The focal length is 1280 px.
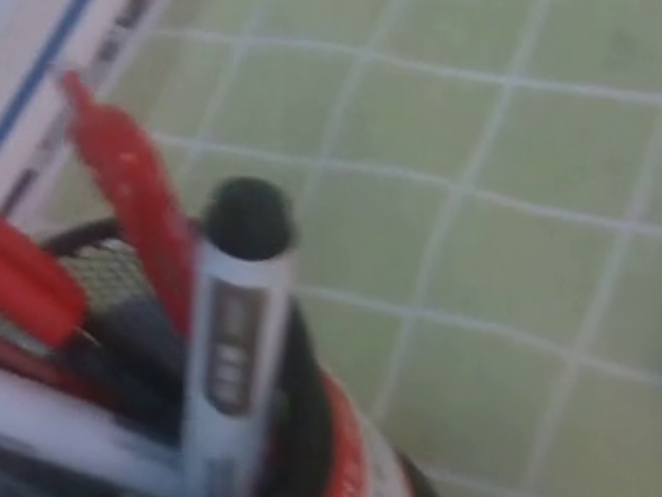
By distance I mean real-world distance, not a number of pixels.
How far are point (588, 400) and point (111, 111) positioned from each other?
0.460 ft

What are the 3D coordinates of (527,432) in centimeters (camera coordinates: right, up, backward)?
(4.9, -4.6, -31.6)

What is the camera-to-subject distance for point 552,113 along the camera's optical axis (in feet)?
1.201

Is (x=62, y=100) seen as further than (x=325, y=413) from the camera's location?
Yes

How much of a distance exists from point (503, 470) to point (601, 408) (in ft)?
0.092

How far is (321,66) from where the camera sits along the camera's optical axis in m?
0.409

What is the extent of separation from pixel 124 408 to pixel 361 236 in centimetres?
12.3

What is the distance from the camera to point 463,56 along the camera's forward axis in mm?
389

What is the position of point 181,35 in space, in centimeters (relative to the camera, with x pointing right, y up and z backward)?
(-5.0, 7.1, -44.0)

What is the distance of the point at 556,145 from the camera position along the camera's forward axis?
0.360m

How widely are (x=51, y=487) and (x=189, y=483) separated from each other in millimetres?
32

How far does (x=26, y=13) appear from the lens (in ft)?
1.394

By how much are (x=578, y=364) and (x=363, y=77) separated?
0.409 feet

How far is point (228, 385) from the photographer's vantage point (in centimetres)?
22.8

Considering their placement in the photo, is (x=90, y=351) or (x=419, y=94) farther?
(x=419, y=94)

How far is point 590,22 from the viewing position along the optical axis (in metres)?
0.378

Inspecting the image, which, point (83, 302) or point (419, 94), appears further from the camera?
point (419, 94)

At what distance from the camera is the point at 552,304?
33.3 centimetres

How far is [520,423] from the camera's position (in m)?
0.317

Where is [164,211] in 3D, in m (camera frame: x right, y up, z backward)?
(-0.031, 0.007, -0.239)

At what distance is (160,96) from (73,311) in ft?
0.589

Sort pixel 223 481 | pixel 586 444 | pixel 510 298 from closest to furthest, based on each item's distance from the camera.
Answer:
pixel 223 481 < pixel 586 444 < pixel 510 298

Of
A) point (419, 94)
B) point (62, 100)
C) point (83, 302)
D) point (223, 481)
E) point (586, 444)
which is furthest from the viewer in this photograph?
point (62, 100)
